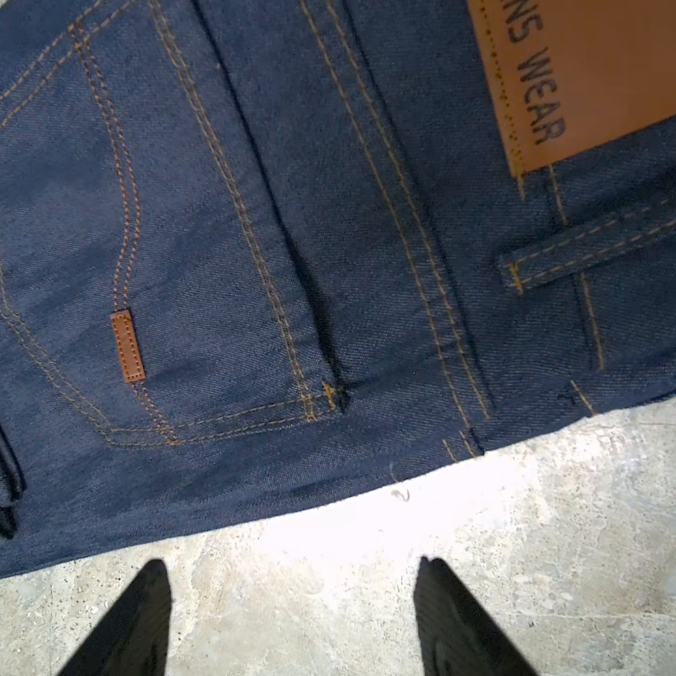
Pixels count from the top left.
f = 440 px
<question>How far to the side of the end effector does the pocket located at column 146, row 288 lie (mm)? Use signs: + is left.</question>
<answer>+59</answer>
<question>L/R offset to the denim from the tips (mm)? Count left as positive.</question>
<answer>+31</answer>
<question>How far is the pocket located at column 146, row 288 from where the picture was taken (mm)?</question>
<answer>187</answer>
